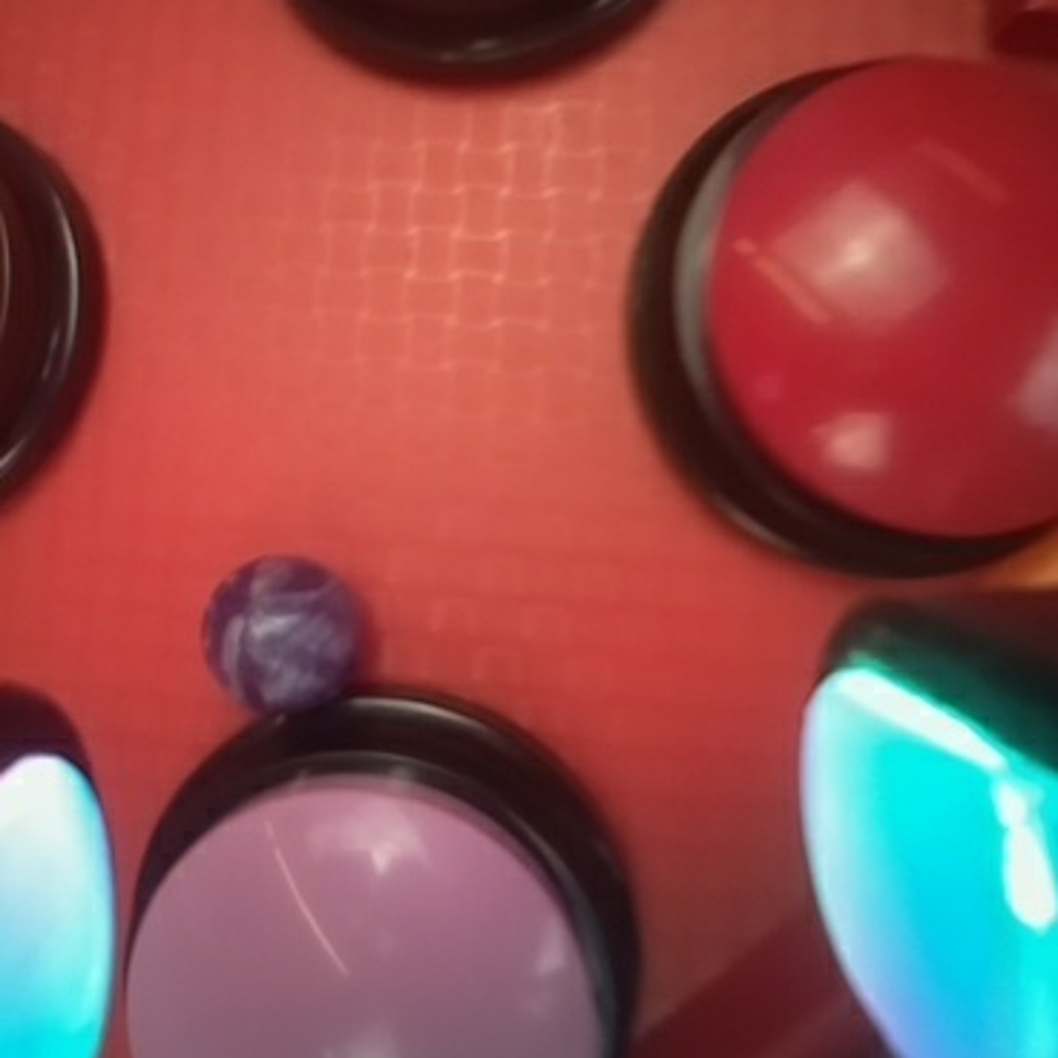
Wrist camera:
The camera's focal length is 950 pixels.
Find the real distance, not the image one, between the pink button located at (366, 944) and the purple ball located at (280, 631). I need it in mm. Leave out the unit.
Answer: 46
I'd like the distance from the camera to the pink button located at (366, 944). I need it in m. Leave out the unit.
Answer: 0.132
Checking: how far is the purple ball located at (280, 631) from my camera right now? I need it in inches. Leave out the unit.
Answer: 5.7
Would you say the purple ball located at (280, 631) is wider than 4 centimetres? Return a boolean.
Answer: False
